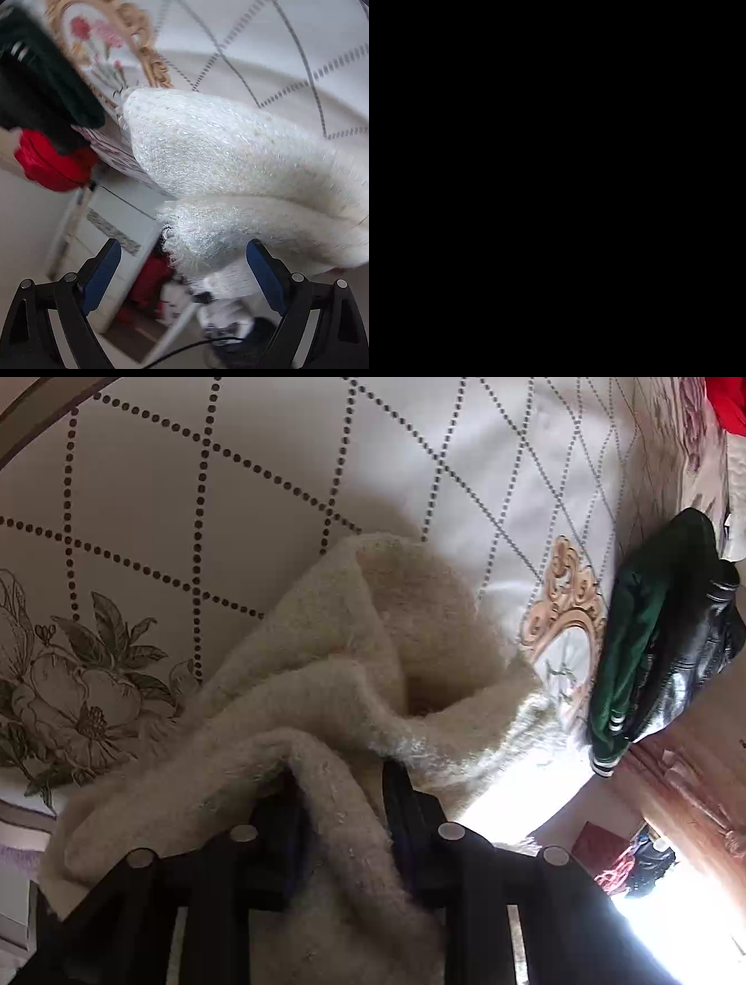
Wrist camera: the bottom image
The spot at pixel (463, 449) lies at a distance from the quilted bedspread near (242, 459) of about 0.106 metres.
The quilted bedspread near (242, 459) appears at a camera distance of 0.107 metres.
The range from the camera to the spot at pixel (400, 894) is 0.072 metres.
Of the pair the spot at pixel (46, 641) and the spot at pixel (479, 403), the one farther out is the spot at pixel (479, 403).
